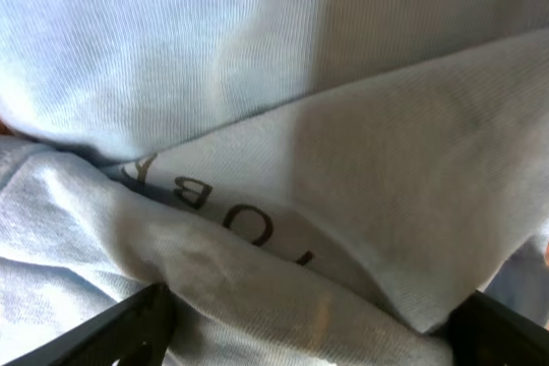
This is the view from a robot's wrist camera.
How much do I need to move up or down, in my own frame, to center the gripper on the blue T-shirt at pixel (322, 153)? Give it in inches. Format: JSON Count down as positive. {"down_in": -1.7}
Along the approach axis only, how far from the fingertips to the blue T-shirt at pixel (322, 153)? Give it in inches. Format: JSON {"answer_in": 0.4}
